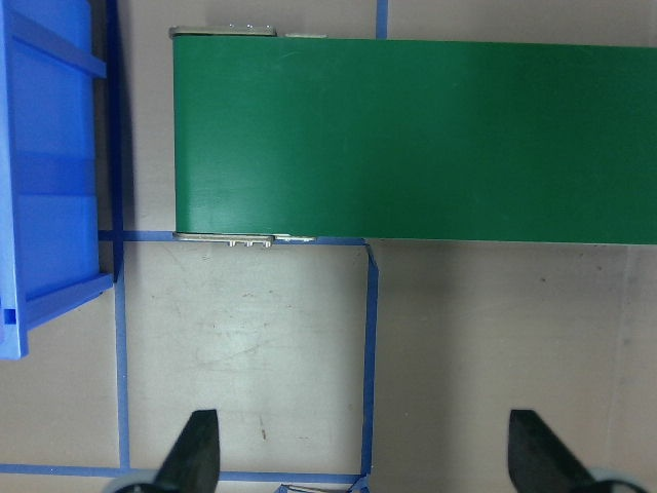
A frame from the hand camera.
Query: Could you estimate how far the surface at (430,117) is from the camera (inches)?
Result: Approximately 14.5 inches
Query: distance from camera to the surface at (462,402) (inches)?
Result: Approximately 18.4 inches
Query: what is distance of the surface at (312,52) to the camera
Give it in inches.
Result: Approximately 14.2 inches
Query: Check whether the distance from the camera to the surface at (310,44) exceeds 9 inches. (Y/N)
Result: Y
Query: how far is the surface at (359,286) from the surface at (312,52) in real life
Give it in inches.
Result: Approximately 8.3 inches
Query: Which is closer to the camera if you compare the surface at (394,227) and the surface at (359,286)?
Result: The surface at (394,227)
